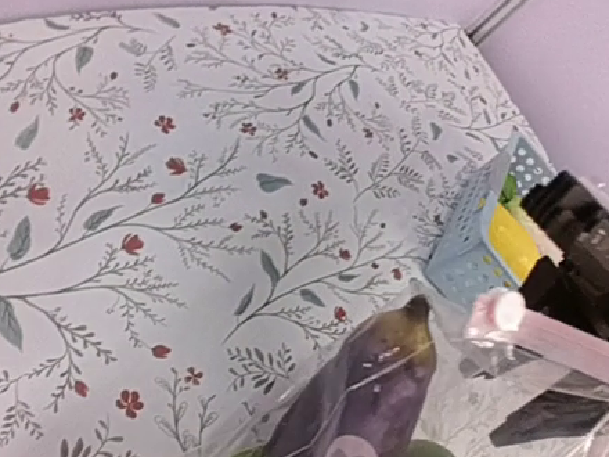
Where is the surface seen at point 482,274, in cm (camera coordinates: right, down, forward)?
(15.4, 3.9, 38.9)

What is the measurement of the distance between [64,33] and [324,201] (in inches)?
10.63

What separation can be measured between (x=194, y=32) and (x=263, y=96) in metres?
0.09

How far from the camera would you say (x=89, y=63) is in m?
0.34

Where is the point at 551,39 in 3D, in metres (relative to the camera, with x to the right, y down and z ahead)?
(0.427, -0.332, 0.701)

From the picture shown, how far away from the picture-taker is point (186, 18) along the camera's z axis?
42.1cm

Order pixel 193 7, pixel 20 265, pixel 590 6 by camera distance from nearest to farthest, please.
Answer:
1. pixel 20 265
2. pixel 193 7
3. pixel 590 6

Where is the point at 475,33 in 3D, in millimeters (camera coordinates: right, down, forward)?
(313, -359, 781)

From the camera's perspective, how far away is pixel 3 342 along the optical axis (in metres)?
0.23

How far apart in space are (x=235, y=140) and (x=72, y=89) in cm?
14.0

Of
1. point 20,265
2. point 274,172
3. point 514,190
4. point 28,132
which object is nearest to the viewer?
point 20,265

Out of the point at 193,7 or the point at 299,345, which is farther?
the point at 193,7

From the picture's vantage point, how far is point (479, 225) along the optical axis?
368mm

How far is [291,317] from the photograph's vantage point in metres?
0.34

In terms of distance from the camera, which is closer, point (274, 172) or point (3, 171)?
point (3, 171)

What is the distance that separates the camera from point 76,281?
27.3cm

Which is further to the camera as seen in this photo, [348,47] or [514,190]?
[348,47]

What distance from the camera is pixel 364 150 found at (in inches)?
18.17

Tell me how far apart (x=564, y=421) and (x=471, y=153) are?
1.484 ft

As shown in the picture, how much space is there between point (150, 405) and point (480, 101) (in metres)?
0.60

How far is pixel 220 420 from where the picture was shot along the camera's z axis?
28.1 centimetres

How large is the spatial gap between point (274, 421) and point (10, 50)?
350mm

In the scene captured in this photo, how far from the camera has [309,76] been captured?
470mm
